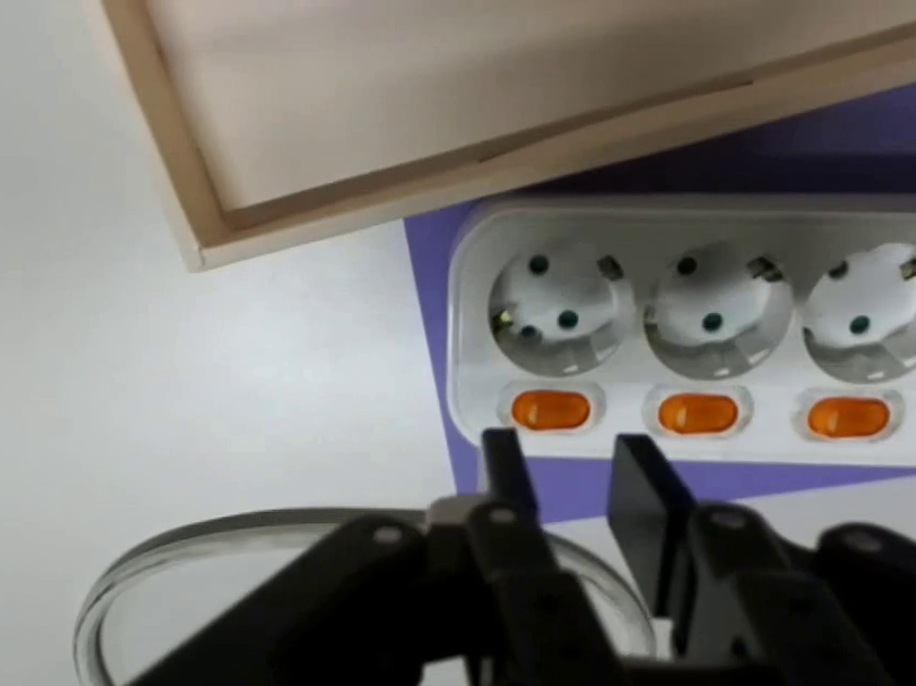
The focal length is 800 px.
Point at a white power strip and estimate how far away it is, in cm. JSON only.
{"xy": [475, 353], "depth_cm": 22.7}
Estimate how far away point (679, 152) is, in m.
0.236
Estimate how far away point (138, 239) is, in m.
0.257
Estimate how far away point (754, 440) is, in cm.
23.2
